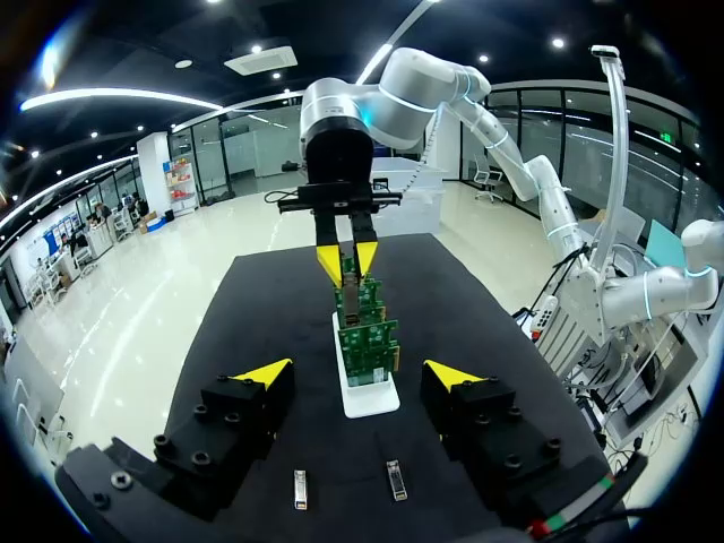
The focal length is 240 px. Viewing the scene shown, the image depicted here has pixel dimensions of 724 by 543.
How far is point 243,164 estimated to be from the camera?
15.286 feet

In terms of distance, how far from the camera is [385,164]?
106.07 inches

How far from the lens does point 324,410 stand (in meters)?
0.30

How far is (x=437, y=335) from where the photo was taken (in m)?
0.42

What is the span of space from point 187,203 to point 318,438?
6210mm

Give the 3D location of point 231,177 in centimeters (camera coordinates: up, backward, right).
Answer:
(235.1, -470.3, -318.1)

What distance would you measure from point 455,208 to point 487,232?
102.4 cm

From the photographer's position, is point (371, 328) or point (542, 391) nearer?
point (371, 328)

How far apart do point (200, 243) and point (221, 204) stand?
254.0 centimetres

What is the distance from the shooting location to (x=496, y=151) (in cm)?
55.3

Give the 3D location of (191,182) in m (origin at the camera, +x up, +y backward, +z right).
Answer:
(2.199, -4.236, -4.094)

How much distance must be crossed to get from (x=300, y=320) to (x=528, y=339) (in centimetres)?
47.4

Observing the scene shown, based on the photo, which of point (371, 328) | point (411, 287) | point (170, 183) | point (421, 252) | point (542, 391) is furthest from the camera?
point (170, 183)

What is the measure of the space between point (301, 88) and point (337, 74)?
0.98 metres

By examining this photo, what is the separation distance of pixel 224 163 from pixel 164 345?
15.810ft

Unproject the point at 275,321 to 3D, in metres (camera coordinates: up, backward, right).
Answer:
(-0.097, -0.470, -0.187)

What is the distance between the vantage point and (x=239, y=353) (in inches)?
15.35

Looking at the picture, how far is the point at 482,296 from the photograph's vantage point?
51.4cm

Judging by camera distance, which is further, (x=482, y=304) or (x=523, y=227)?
(x=523, y=227)

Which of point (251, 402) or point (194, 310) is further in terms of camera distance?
point (194, 310)

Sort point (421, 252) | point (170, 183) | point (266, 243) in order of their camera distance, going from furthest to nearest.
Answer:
point (170, 183)
point (266, 243)
point (421, 252)

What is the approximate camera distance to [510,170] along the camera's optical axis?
597 mm

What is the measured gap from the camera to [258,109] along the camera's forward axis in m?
4.13
